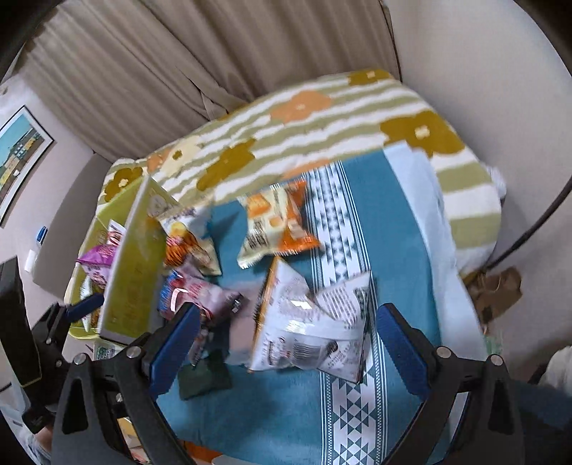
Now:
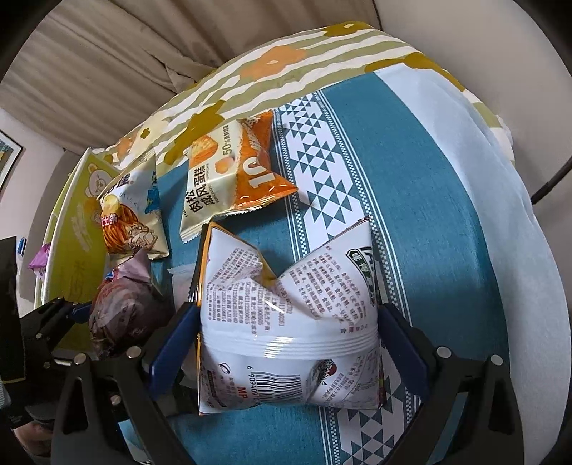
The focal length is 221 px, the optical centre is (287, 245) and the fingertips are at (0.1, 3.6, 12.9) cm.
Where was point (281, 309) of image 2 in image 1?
[319, 313]
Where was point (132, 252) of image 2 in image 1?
[191, 267]
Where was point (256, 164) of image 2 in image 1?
[296, 224]
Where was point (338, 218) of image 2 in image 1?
[342, 263]
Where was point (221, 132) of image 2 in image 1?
[272, 196]
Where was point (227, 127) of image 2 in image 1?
[277, 193]
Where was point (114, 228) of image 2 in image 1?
[179, 248]
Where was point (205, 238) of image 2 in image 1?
[271, 267]
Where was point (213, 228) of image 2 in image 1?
[279, 262]
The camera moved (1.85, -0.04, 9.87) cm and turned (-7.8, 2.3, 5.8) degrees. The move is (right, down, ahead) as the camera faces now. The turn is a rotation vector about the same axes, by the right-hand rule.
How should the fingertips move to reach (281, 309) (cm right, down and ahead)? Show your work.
In image 1: (319, 313)
Lens distortion: too large to triangulate
Depth ≈ 8.3 cm
Right of the camera = (x − centre x) × depth ÷ focal length = (281 − 287) × 8.3 ÷ 221 = -0.2 cm
Down from the camera = (y − centre y) × depth ÷ focal length = (309 − 245) × 8.3 ÷ 221 = 2.4 cm
From the fingertips = (right, down, depth) − fingertips = (-0.2, 2.4, 8.3) − (0.1, 3.6, 12.9) = (-0.3, -1.2, -4.6) cm
Between the fingers? no
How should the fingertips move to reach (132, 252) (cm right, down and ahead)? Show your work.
In image 1: (191, 267)
Lens distortion: too large to triangulate
Depth ≈ 20.5 cm
Right of the camera ≈ -17.5 cm
Down from the camera ≈ 0.9 cm
From the fingertips = (right, down, depth) − fingertips = (-17.5, 0.9, 20.5) − (0.1, 3.6, 12.9) = (-17.6, -2.7, 7.6) cm
Between the fingers? no
